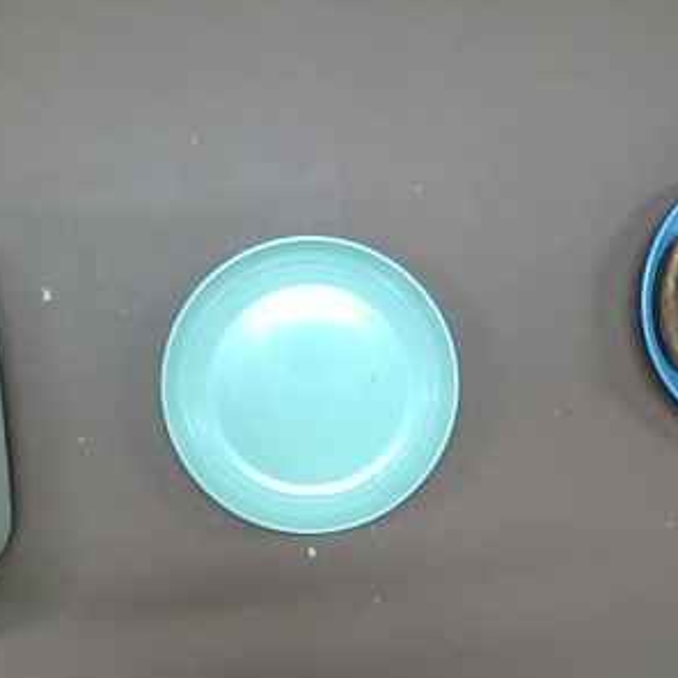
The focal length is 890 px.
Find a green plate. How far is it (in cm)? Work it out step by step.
Location: (308, 360)
Edge pixels: (310, 237), (310, 532)
Apparent span = 532 - 237 = 295 px
Physical span: about 19.8 cm
Distance from the camera = focal length * physical span / apparent span = 890 * 19.8 / 295 = 59.7 cm
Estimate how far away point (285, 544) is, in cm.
62.4
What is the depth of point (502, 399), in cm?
62.4
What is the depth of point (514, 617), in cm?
63.8
